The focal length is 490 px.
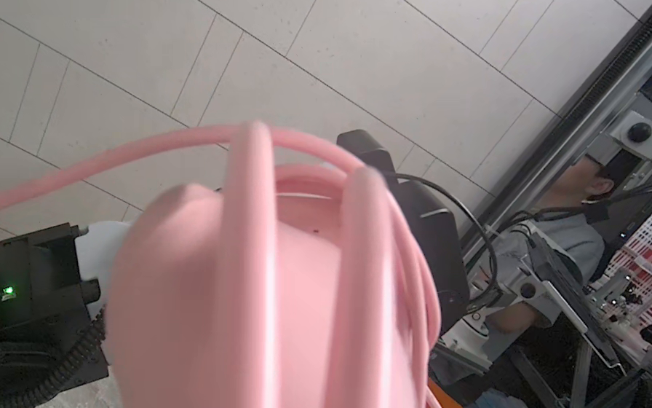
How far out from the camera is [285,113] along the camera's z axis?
0.661 metres

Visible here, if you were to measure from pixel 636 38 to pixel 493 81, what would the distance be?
160mm

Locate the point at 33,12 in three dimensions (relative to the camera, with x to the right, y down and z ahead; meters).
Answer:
(-0.344, -0.210, 0.546)

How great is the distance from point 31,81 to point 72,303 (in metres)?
0.469

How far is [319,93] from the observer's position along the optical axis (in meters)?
0.660

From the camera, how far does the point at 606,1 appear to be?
2.283 ft

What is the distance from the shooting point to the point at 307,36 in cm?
63.0

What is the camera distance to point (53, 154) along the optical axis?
0.611 meters

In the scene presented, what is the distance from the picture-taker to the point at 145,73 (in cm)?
60.0

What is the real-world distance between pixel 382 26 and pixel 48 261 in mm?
513

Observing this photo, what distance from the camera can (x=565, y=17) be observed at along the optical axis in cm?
69.2

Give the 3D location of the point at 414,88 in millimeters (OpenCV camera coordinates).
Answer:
(104, -133, 687)

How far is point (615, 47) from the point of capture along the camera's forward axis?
0.722 metres

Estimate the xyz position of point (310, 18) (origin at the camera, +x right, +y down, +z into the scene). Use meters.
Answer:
(-0.027, -0.203, 0.622)

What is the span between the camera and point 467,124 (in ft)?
2.372
